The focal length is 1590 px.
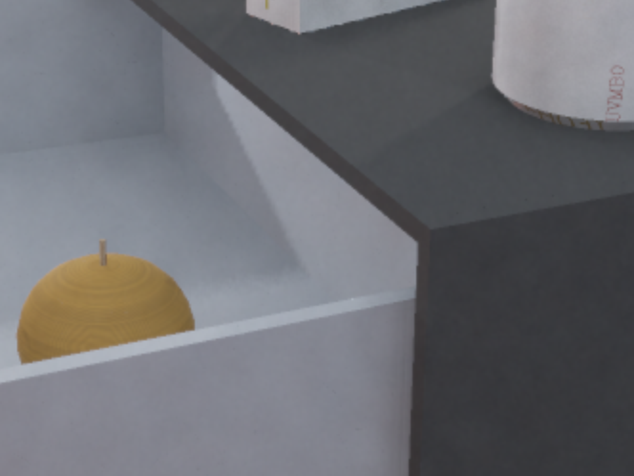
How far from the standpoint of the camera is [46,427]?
49.2 cm

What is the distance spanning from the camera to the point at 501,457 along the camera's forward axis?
55.6 centimetres

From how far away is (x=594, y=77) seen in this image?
22.60 inches

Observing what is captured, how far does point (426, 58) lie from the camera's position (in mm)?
661

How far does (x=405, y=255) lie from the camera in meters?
0.65

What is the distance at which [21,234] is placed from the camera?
2.578 feet

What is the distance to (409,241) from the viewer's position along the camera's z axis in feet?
2.10
